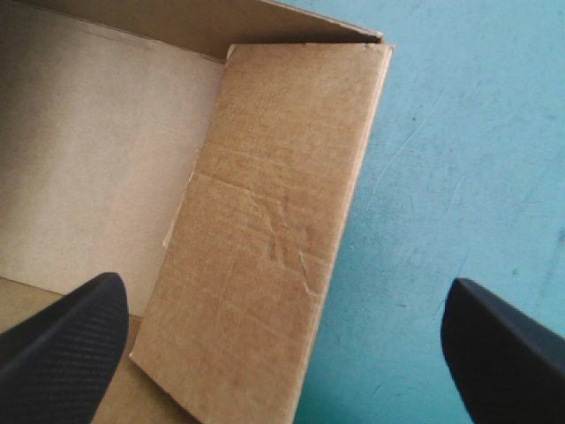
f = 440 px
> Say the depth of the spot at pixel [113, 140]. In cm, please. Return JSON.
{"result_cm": 28.7}
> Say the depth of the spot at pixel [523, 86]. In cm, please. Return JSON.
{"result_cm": 27.9}
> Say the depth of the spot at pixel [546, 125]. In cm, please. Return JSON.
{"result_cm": 27.8}
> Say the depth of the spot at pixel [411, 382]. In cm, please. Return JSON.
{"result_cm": 27.7}
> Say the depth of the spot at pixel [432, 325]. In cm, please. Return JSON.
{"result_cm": 27.7}
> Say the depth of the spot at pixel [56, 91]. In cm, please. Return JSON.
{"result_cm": 28.9}
